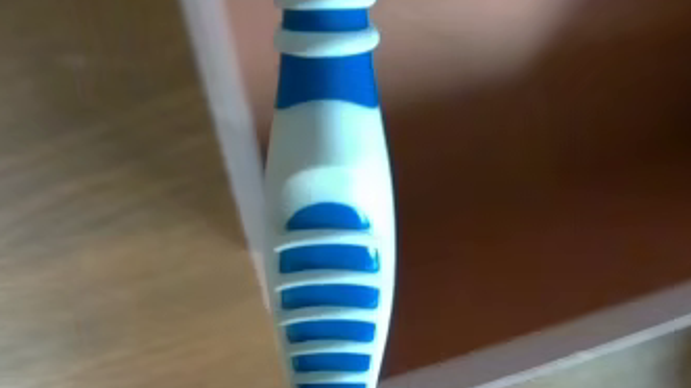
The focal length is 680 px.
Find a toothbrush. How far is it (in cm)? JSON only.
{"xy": [328, 172], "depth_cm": 7.6}
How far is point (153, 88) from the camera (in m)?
0.218
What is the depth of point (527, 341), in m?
0.205
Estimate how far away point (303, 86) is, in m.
0.075
